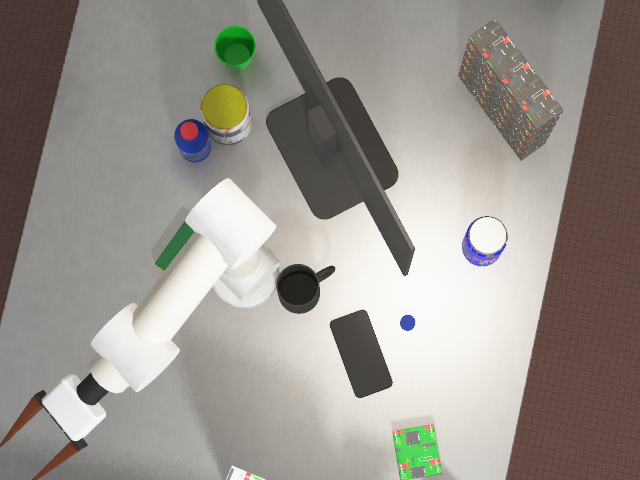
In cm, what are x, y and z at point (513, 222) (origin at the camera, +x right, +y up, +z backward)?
(34.2, 3.1, -357.0)

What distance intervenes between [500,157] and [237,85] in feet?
1.593

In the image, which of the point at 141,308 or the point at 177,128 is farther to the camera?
the point at 177,128

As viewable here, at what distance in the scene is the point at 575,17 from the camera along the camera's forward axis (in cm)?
362.1

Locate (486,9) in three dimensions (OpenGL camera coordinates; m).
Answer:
(0.298, 0.413, -3.624)

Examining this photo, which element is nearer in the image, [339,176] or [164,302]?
[164,302]

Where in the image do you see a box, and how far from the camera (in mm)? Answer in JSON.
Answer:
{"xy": [508, 90], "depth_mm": 3302}

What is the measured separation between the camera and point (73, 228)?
357.6 centimetres

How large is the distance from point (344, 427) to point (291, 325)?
7.92 inches

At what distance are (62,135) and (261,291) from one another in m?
0.457

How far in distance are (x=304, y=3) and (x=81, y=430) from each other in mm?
948

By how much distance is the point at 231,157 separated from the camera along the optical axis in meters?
3.591

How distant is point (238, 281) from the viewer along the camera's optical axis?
10.931 feet

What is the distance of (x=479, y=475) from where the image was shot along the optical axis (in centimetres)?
351.0

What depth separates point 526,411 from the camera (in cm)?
432.1

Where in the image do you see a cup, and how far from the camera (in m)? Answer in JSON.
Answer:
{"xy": [235, 47], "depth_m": 3.615}

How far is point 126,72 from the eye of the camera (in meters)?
3.614

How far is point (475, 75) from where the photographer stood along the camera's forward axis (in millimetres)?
3464

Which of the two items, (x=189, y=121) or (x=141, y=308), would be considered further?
(x=189, y=121)
